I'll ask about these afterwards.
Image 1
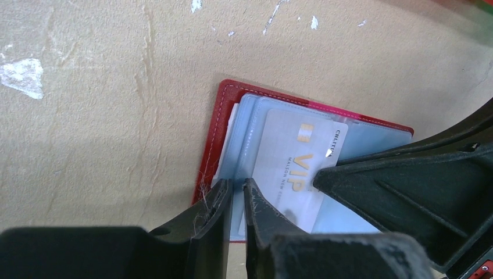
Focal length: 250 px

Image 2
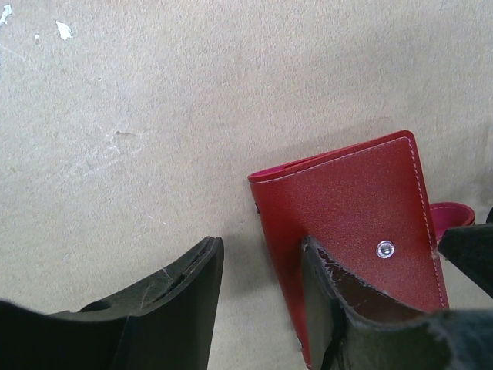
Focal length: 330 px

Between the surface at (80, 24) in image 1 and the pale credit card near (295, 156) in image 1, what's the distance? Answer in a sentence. The direct distance between the surface at (80, 24) in image 1 and the pale credit card near (295, 156) in image 1 works out to 131 mm.
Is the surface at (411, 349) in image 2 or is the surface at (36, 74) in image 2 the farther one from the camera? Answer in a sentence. Seen from the camera, of the surface at (411, 349) in image 2 and the surface at (36, 74) in image 2 the further one is the surface at (36, 74) in image 2.
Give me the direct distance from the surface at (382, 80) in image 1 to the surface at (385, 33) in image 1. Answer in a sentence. Taking depth into account, the surface at (382, 80) in image 1 and the surface at (385, 33) in image 1 are 32 mm apart.
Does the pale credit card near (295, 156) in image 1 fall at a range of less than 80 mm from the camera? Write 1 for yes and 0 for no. 0
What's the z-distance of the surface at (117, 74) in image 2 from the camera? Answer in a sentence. Along the camera's viewing axis, the surface at (117, 74) in image 2 is 148 mm out.
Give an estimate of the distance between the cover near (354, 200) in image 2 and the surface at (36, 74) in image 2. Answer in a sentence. Going straight from the cover near (354, 200) in image 2 to the surface at (36, 74) in image 2 covers 147 mm.
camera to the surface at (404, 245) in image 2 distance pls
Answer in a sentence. The distance from the camera to the surface at (404, 245) in image 2 comes out to 149 mm.
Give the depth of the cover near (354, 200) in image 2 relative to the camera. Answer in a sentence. In camera coordinates, the cover near (354, 200) in image 2 has a depth of 146 mm.
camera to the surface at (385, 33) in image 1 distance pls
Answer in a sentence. The surface at (385, 33) in image 1 lies at roughly 172 mm from the camera.
